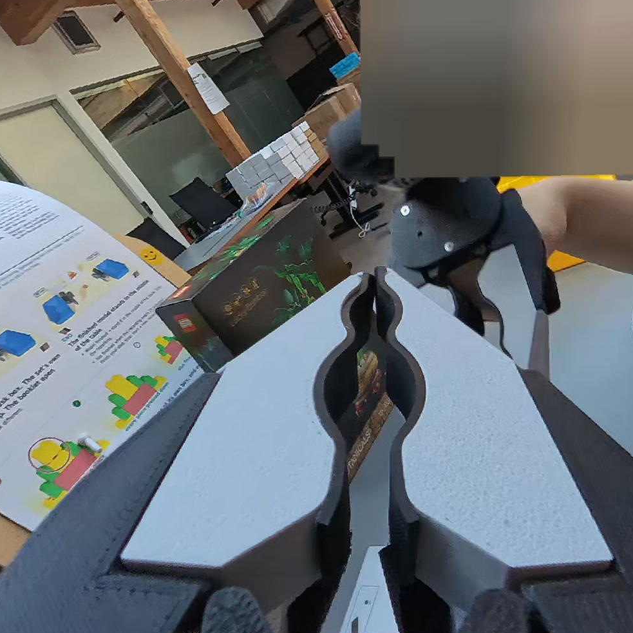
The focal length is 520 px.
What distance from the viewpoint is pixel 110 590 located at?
65 mm

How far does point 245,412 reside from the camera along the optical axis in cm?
9.0

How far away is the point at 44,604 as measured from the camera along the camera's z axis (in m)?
0.07

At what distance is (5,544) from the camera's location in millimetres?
410

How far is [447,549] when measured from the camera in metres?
0.07

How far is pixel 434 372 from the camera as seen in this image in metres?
0.09

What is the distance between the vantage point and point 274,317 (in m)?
0.52

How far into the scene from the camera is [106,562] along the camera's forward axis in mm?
69

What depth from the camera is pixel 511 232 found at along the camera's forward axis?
275 millimetres
